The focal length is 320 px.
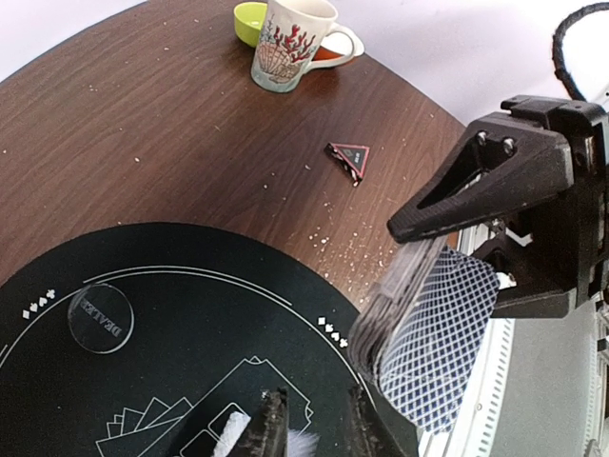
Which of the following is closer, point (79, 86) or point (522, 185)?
point (522, 185)

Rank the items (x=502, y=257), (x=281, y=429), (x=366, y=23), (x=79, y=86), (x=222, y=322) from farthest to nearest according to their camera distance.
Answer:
(x=366, y=23) > (x=79, y=86) > (x=222, y=322) > (x=502, y=257) > (x=281, y=429)

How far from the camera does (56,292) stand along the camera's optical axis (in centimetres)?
22.2

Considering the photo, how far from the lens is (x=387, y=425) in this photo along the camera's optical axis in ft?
0.948

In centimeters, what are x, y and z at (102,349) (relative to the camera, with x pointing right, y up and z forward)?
(-17.9, -9.5, 22.0)

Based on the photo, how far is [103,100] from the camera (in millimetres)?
322

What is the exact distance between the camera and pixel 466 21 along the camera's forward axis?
0.501m

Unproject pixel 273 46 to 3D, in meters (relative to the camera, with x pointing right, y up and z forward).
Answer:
(-0.053, 0.251, 0.366)

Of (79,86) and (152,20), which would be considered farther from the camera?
(152,20)

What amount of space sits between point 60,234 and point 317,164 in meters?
0.312

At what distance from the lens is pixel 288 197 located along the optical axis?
366 mm

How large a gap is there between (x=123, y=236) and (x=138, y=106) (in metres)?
0.183

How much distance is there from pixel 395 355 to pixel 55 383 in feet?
0.903

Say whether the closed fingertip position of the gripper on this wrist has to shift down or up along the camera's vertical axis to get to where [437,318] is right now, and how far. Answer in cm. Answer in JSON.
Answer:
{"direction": "up", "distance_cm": 2.1}

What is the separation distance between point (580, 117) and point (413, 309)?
10.1 cm

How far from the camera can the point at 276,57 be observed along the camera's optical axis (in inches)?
15.04

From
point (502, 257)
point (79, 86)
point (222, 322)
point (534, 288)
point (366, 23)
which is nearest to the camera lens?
point (534, 288)

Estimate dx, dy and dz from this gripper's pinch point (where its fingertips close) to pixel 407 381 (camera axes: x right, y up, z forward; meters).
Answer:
(0.031, 0.003, 0.006)

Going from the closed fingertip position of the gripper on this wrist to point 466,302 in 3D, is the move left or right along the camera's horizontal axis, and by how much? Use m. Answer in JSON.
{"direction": "right", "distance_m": 0.064}

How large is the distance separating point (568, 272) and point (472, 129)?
0.085m

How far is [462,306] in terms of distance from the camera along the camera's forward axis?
0.122 metres

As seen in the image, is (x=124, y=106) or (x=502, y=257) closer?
(x=502, y=257)

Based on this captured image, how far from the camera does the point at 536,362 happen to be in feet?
1.350

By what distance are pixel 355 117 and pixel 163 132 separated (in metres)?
0.292

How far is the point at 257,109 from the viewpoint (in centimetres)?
41.0

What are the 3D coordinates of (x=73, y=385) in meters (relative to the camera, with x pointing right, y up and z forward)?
(-0.202, -0.124, 0.198)

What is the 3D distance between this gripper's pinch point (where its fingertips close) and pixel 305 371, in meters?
0.206
